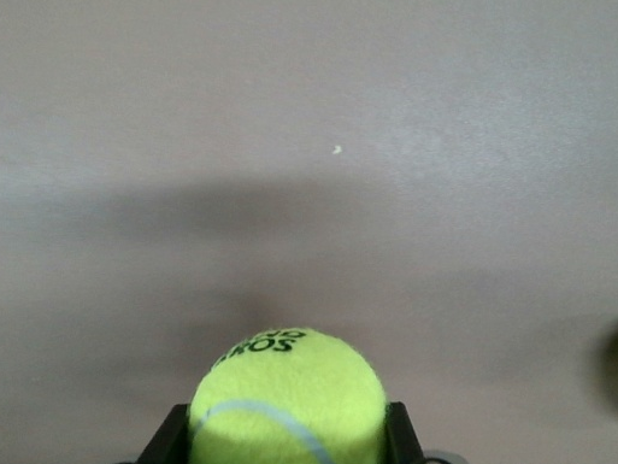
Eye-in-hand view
farthest of the spot at pixel (251, 410) and the spot at pixel (430, 144) - The spot at pixel (430, 144)
depth to the spot at pixel (519, 127) - 239 mm
the spot at pixel (339, 240) depth from viewpoint - 254 mm
3D distance between the spot at pixel (251, 410) and the spot at pixel (448, 286) - 160 mm
